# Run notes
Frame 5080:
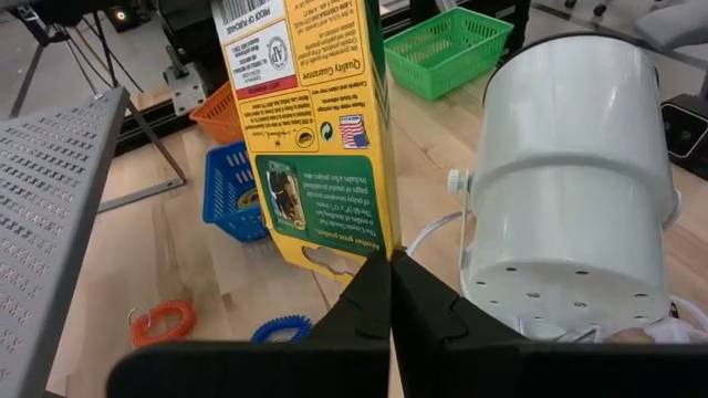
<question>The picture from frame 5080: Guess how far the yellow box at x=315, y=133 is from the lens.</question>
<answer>105 mm</answer>
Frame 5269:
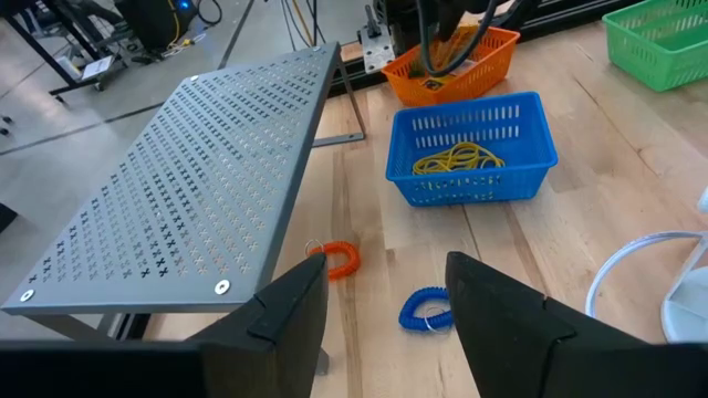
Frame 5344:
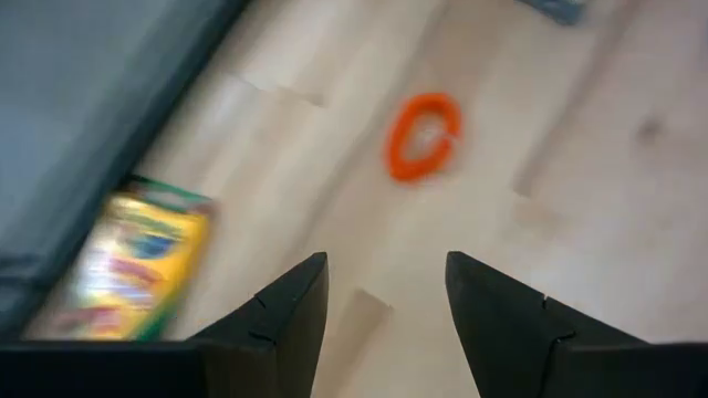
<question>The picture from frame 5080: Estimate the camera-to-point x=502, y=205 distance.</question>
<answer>186 mm</answer>
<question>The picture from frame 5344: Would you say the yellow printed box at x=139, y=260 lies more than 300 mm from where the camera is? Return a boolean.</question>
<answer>false</answer>
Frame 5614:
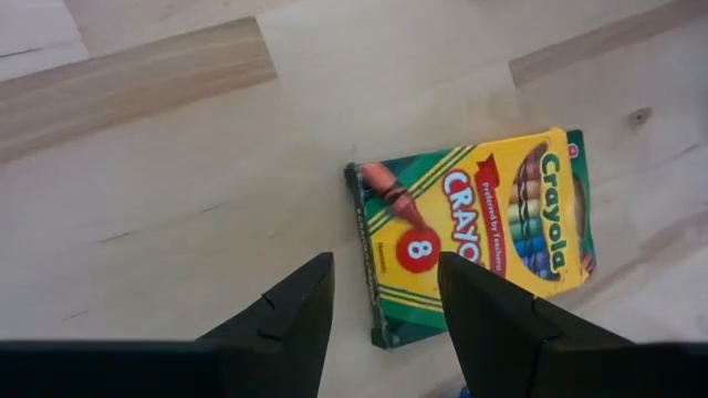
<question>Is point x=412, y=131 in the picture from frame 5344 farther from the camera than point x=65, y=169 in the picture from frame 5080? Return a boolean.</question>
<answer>false</answer>
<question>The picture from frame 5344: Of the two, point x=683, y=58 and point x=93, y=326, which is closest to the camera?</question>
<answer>point x=683, y=58</answer>
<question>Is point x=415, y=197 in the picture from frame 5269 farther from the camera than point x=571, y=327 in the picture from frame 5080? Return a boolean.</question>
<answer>true</answer>
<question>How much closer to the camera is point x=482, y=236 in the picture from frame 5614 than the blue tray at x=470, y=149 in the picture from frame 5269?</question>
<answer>272 mm</answer>
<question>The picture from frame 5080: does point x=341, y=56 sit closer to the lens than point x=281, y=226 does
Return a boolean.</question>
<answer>true</answer>
